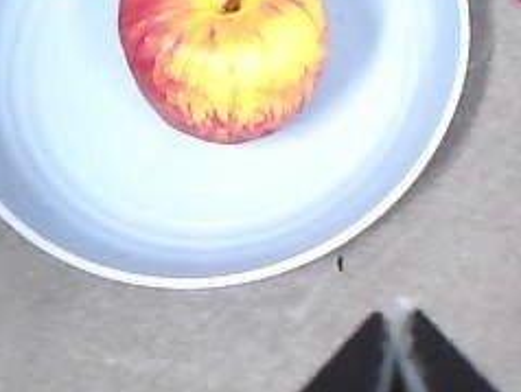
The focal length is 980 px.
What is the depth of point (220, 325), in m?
0.357
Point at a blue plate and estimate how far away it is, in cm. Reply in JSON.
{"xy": [68, 154], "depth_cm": 38.0}
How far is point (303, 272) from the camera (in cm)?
36.4
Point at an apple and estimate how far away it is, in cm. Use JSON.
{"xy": [224, 29], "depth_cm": 32.4}
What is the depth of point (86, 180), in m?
0.378
